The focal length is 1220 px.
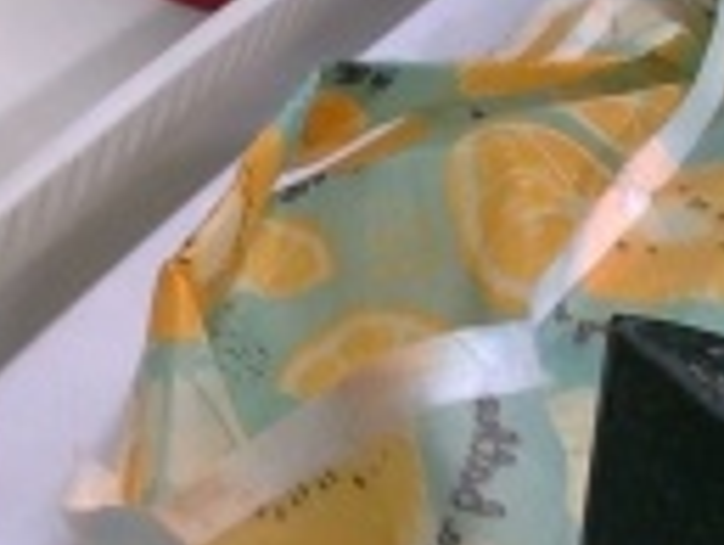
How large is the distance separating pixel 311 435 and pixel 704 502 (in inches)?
2.46

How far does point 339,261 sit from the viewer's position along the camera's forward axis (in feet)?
0.69

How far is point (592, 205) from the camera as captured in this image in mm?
203

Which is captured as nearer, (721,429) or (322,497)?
(721,429)

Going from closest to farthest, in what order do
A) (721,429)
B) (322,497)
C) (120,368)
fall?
1. (721,429)
2. (322,497)
3. (120,368)

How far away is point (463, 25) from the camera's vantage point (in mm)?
325

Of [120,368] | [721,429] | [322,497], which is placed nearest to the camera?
[721,429]

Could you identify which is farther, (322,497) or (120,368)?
(120,368)

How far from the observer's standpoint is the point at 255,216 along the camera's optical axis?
0.683 feet

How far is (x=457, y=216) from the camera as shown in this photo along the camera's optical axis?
0.669 feet

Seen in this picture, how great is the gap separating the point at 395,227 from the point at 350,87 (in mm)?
31

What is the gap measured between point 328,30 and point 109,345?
0.11 meters

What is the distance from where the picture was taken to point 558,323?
0.18 metres

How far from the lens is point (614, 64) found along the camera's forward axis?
0.857ft

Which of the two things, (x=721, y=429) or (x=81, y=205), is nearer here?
(x=721, y=429)

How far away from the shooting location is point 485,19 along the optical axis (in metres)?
0.33

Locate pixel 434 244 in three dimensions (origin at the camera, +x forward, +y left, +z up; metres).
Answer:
(0.204, -0.011, 0.004)

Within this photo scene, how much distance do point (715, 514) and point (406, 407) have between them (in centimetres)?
4.7

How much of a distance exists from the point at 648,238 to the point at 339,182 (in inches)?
2.03

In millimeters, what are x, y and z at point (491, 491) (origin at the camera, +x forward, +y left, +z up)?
(125, -13, -22)

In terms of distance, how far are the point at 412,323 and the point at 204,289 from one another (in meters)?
0.04

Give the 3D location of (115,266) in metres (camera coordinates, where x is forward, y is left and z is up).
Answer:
(0.230, 0.047, 0.001)

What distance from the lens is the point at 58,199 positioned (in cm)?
19.9
